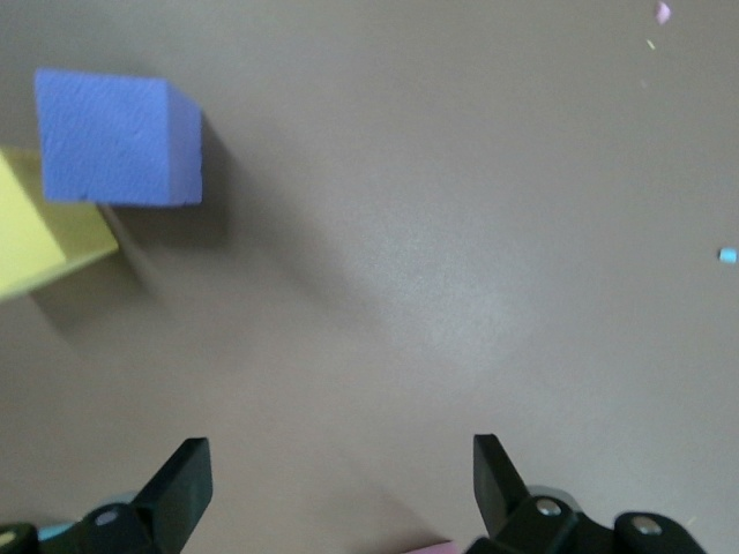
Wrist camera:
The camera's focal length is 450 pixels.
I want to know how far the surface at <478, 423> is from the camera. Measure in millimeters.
328 millimeters
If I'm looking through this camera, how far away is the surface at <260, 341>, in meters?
0.296 meters
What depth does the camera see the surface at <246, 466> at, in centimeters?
31.1 centimeters
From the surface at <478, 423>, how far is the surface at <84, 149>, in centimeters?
29.7 centimeters
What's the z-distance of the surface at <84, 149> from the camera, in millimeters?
212 millimeters
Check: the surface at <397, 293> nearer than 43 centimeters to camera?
yes
